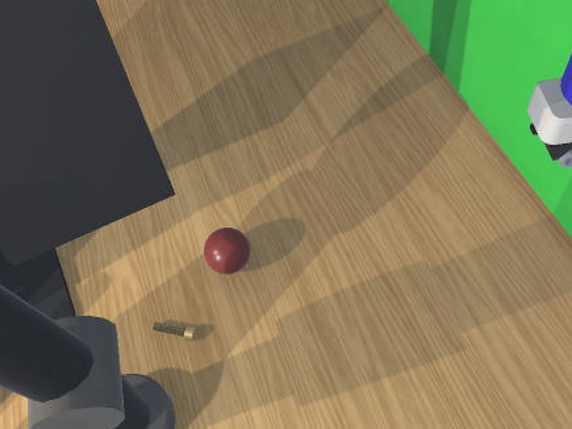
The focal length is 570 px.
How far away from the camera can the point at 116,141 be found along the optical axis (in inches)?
27.72

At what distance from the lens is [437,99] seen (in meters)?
1.001

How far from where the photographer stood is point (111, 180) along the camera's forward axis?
0.749 m

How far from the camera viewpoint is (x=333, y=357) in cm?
76.0

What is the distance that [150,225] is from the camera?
0.902 m

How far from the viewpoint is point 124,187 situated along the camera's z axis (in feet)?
2.523

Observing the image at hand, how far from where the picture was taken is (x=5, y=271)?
86.6cm

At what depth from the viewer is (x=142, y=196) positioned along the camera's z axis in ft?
2.621

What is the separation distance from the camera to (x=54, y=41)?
57.2 centimetres
